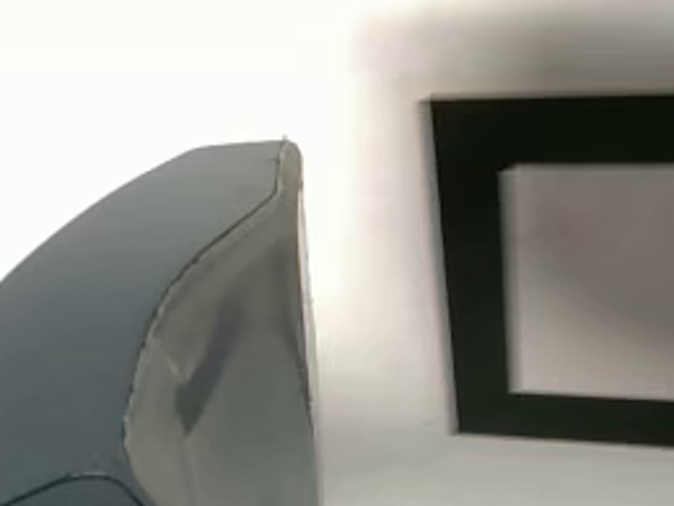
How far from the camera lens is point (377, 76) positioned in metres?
0.227

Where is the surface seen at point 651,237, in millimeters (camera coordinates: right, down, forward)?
(73, -4, 237)

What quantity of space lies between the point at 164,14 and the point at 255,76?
25 mm

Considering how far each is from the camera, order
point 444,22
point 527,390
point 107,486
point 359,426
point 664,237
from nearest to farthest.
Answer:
point 107,486
point 444,22
point 664,237
point 527,390
point 359,426

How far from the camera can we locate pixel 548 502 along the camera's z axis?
0.298m

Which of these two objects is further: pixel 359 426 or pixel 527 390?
pixel 359 426

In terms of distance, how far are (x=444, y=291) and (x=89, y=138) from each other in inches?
3.87

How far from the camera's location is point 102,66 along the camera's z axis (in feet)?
0.789

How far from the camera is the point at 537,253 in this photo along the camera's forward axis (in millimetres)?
247

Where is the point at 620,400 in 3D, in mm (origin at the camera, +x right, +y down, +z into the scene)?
(74, 39, 269)

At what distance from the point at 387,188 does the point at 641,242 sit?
60mm

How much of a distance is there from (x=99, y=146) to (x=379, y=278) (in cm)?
7.9

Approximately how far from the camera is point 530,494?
297mm

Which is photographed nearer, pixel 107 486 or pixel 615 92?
pixel 107 486

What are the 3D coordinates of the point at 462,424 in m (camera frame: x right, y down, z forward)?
(0.035, 0.048, 0.286)

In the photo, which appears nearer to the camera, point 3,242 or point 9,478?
point 9,478

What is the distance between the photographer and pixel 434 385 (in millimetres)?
280

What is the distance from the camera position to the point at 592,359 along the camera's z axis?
262 millimetres

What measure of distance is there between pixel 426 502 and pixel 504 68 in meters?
0.146

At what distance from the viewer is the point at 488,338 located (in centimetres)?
26.6

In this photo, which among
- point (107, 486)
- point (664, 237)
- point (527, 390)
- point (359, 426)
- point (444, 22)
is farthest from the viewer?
point (359, 426)

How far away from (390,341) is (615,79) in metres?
0.095

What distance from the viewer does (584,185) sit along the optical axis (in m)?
0.233
